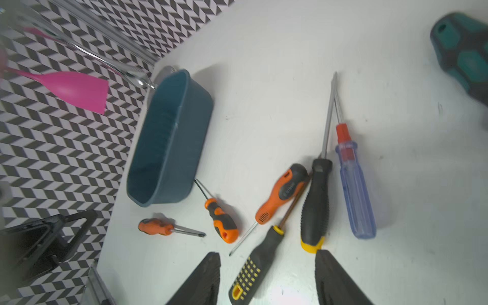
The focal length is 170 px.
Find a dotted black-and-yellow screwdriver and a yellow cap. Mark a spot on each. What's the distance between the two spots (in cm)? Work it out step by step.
Dotted black-and-yellow screwdriver: at (248, 274), depth ≈ 18.8 cm
Yellow cap: at (310, 248), depth ≈ 15.9 cm
Difference across the image ≈ 7.3 cm
Depth difference = 18.8 - 15.9 = 2.9 cm
Total distance = √(difference across the image² + depth difference²) = √(7.3² + 2.9²) = 7.9 cm
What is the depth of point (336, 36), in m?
0.216
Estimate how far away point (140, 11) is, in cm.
49.5
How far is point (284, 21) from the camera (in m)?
0.281
